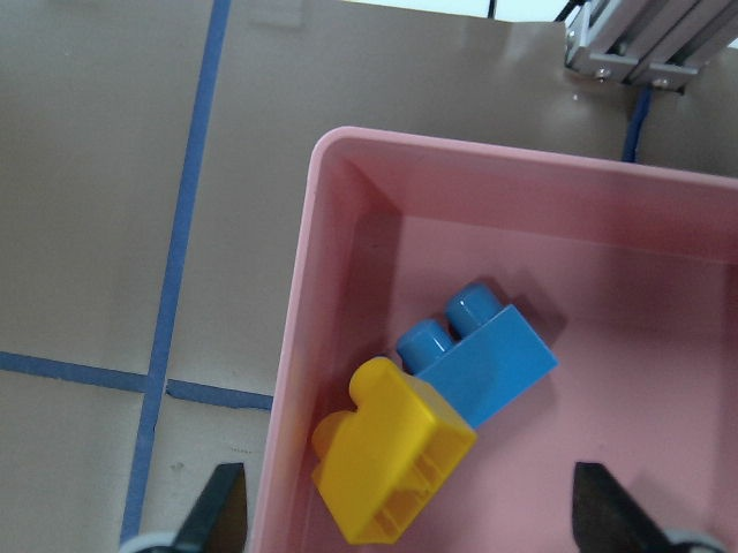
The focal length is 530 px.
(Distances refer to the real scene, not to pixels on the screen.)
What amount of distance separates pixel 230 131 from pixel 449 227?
140mm

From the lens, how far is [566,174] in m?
0.208

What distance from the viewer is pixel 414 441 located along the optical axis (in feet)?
0.698

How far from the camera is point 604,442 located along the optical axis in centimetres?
29.1

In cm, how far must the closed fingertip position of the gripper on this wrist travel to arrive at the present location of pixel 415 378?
9.2

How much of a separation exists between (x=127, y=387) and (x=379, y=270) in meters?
0.160

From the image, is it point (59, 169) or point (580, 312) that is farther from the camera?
point (59, 169)

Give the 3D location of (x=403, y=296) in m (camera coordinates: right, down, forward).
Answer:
(0.017, 0.010, 0.301)

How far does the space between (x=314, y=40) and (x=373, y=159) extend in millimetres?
134

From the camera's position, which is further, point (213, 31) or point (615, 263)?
point (213, 31)

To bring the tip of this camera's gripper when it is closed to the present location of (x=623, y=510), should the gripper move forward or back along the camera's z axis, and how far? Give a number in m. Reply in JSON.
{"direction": "back", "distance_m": 0.041}

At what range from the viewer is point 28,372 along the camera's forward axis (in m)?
0.310

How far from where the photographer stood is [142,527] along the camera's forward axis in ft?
0.988

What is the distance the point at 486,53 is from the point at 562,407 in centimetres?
20.6

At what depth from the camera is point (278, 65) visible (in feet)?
1.039

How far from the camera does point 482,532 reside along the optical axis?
291mm

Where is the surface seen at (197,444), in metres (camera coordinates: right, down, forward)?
(-0.099, 0.094, 0.303)

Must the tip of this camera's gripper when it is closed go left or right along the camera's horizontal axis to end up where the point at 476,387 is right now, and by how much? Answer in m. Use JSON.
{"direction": "right", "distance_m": 0.039}

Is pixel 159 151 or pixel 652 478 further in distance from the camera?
pixel 159 151

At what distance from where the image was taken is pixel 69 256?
0.313 meters

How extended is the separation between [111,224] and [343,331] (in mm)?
151

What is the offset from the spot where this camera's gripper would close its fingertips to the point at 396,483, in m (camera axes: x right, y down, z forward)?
(-0.003, 0.024, 0.053)

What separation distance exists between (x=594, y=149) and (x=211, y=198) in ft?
0.729

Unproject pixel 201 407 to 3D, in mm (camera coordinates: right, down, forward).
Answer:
(-97, 73, 305)

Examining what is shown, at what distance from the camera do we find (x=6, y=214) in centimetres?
31.7
